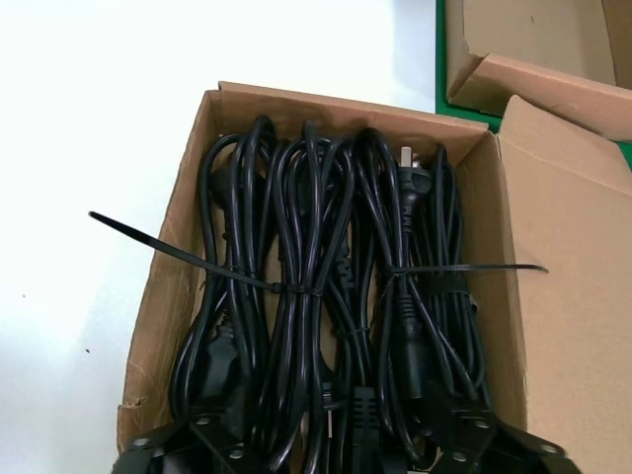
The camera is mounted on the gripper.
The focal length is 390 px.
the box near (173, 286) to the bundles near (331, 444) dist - 121 millimetres
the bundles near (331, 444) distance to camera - 205 millimetres
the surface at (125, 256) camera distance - 247 millimetres
